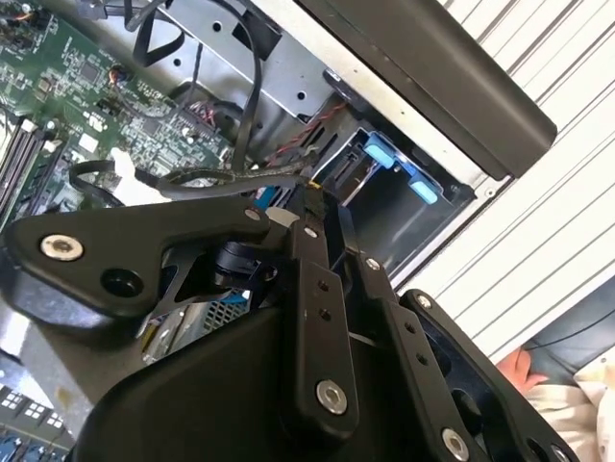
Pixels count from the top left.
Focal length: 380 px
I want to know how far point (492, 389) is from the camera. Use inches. About 3.6 inches.
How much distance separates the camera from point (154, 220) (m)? About 0.086 meters.
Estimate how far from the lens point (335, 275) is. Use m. About 0.099 meters.
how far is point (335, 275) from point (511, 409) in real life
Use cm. About 5.1 centimeters.
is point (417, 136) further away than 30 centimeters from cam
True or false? False.
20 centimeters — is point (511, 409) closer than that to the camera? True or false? True.
